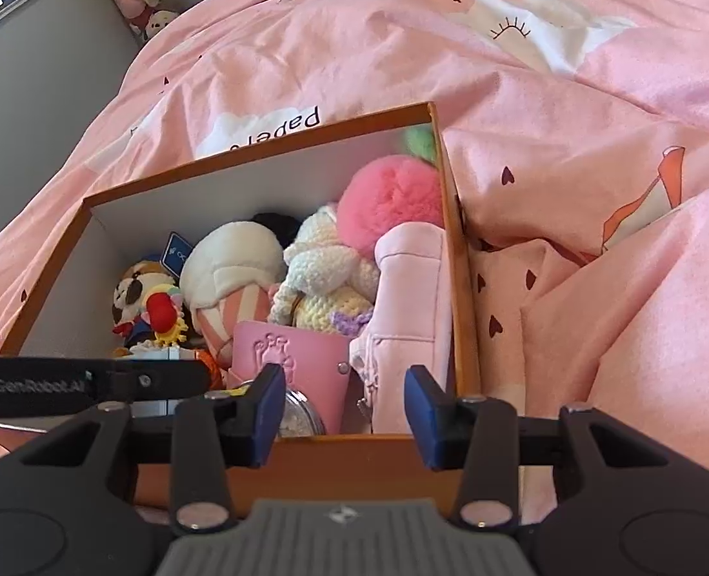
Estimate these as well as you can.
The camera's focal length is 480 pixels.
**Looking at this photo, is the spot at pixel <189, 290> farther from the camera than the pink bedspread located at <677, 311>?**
Yes

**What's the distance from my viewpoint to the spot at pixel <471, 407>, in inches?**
3.7

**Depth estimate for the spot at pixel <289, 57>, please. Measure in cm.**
49.7

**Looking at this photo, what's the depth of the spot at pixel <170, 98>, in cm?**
52.9

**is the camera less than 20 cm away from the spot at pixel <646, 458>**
Yes

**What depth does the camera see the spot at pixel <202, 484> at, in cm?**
6.5

